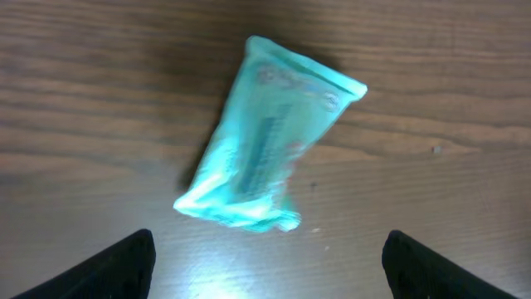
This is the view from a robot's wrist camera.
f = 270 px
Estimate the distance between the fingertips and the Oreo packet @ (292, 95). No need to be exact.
From the fingertips, the distance to the Oreo packet @ (292, 95) comes to 10 cm.

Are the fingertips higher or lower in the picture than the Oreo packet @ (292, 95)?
In the picture, the fingertips appear lower than the Oreo packet @ (292, 95).

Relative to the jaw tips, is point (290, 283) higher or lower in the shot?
Point (290, 283) is lower in the shot.

